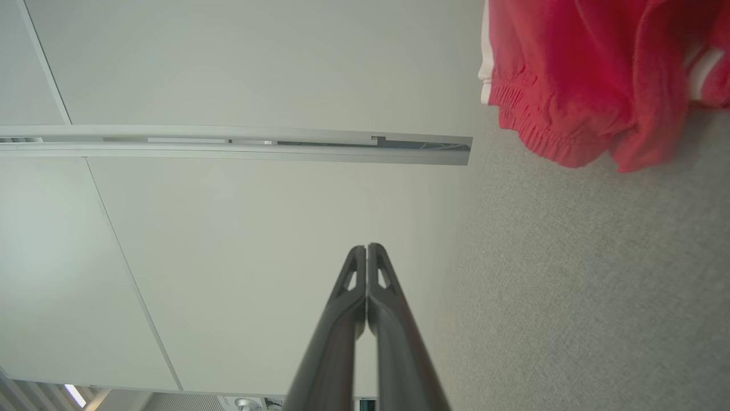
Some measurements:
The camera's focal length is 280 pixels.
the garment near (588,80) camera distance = 13 cm
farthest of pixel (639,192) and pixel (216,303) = Pixel (216,303)
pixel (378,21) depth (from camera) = 59 cm
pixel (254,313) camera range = 95 cm
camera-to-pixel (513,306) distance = 25 cm
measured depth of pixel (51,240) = 84 cm
